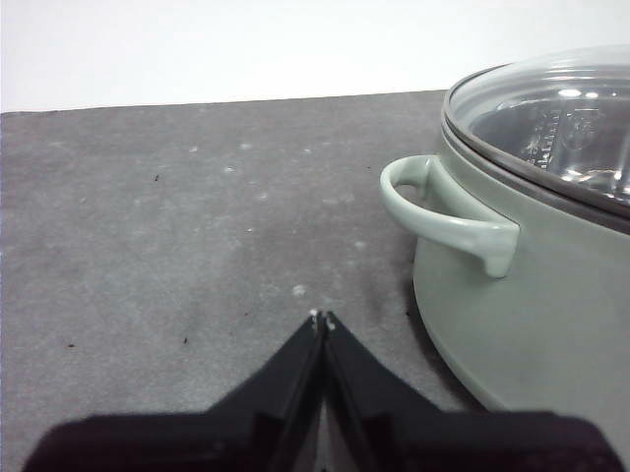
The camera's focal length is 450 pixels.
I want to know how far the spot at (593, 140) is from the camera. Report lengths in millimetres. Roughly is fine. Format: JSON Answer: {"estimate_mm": 310}
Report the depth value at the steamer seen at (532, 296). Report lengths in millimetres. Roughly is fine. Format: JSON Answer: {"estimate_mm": 174}
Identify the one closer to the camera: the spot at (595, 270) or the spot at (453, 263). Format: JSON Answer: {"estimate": "spot at (595, 270)"}
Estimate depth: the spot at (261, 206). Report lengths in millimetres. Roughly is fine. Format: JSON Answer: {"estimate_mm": 438}
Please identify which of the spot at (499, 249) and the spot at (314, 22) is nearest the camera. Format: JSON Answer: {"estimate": "spot at (499, 249)"}
